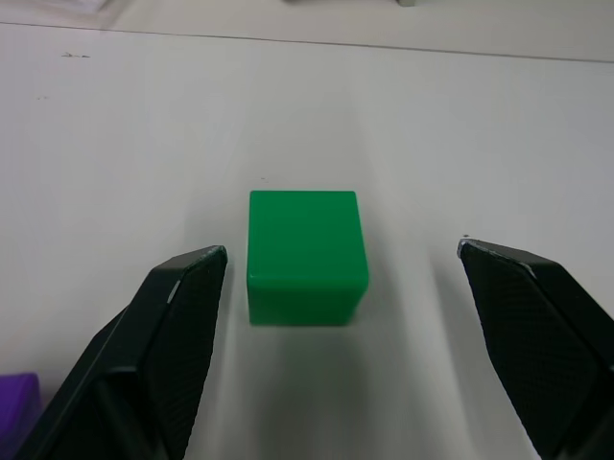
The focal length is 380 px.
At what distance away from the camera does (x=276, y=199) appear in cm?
9.7

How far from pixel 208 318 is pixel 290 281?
0.075ft

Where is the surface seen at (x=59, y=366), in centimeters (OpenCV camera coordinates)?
(-6.1, 3.4, 9.1)

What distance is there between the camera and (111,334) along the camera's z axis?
0.060 m

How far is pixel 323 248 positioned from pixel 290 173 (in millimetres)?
58

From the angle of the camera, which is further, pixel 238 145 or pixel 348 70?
pixel 348 70

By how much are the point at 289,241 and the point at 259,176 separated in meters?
0.055

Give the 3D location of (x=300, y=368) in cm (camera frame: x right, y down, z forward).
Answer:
(-0.2, 3.8, 10.1)

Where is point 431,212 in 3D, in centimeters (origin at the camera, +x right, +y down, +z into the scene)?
(4.5, -0.5, 13.7)

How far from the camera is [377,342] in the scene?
108 millimetres

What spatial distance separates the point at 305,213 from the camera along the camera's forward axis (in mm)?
95

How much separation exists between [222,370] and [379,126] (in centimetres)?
11.7

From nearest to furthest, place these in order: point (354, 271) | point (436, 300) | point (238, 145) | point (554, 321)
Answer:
point (554, 321), point (354, 271), point (436, 300), point (238, 145)

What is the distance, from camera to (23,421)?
7.5 cm

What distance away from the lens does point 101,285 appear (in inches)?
4.22

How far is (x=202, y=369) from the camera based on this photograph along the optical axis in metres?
0.086

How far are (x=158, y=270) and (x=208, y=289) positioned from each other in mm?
17

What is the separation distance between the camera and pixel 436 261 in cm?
12.5

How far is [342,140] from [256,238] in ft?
0.264

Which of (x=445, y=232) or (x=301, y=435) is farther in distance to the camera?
(x=445, y=232)

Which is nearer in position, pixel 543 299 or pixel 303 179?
pixel 543 299

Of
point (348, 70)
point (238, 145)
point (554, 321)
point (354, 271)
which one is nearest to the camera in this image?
point (554, 321)

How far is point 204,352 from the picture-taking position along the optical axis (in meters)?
0.087
